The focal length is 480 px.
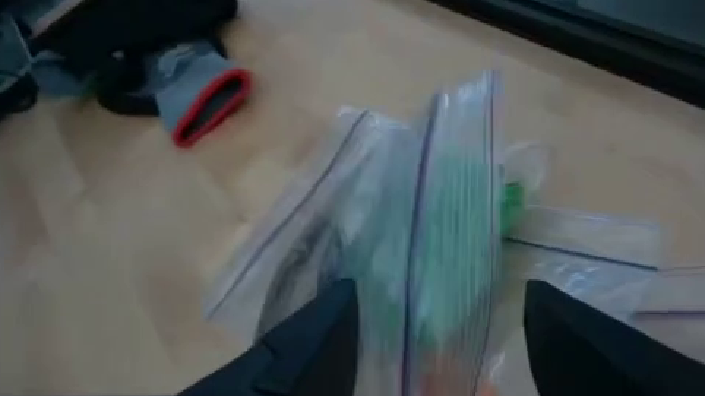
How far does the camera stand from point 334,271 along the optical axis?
26.4 cm

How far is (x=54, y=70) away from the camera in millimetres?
486

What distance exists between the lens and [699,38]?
0.261 metres

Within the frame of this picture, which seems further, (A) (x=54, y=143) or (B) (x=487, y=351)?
(A) (x=54, y=143)

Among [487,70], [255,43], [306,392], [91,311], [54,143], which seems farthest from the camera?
[54,143]

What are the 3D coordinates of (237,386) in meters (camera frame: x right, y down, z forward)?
(-0.015, 0.024, 0.061)

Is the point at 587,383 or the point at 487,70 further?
the point at 487,70

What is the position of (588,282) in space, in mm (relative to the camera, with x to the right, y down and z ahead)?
(106, 38, 202)

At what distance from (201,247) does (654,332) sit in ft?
0.877

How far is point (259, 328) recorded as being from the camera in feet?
0.885

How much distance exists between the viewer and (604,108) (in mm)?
257

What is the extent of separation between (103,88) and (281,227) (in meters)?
0.286

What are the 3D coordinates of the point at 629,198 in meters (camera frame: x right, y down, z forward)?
(0.137, 0.000, 0.223)

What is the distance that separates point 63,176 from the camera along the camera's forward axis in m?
0.447

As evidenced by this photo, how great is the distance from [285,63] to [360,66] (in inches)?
2.98

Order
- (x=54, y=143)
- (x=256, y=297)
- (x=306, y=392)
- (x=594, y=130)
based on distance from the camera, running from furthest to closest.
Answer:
(x=54, y=143)
(x=256, y=297)
(x=594, y=130)
(x=306, y=392)

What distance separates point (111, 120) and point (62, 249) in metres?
0.138

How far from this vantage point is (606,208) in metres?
0.225

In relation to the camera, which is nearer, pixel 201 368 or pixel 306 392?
pixel 306 392

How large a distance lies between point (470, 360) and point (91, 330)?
258mm

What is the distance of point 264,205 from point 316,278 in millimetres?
76

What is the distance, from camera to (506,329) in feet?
0.653

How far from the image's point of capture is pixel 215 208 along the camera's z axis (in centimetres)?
34.1
